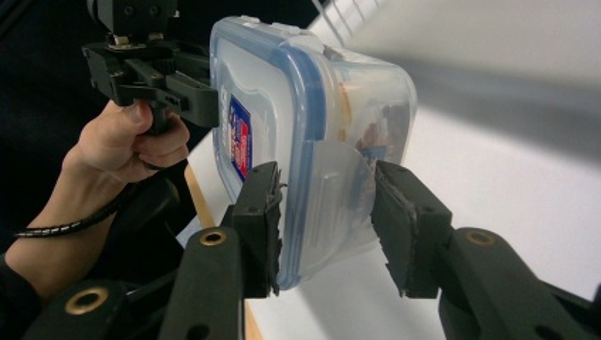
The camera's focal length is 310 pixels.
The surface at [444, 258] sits 0.072 m from the camera.
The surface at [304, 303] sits 0.237 m from the camera.
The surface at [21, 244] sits 0.329 m from the camera.
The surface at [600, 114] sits 0.180 m from the camera.
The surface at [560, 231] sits 0.163 m from the camera.
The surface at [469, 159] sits 0.215 m from the camera.
